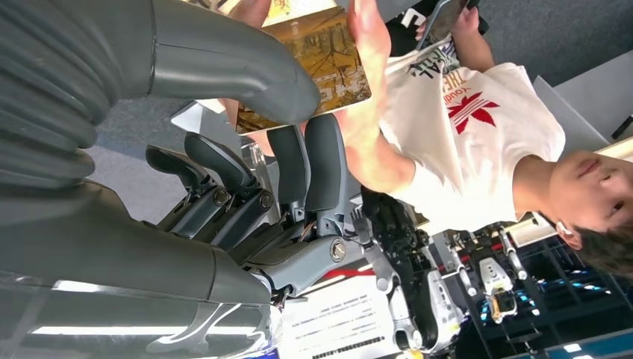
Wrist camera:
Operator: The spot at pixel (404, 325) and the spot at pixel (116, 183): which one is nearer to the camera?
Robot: spot at pixel (404, 325)
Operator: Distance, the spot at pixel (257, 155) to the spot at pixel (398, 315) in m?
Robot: 1.27
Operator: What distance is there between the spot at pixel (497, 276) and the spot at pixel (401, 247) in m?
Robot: 2.46
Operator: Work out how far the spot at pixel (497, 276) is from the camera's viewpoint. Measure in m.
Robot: 3.63
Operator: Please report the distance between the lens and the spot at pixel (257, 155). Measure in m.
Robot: 2.12
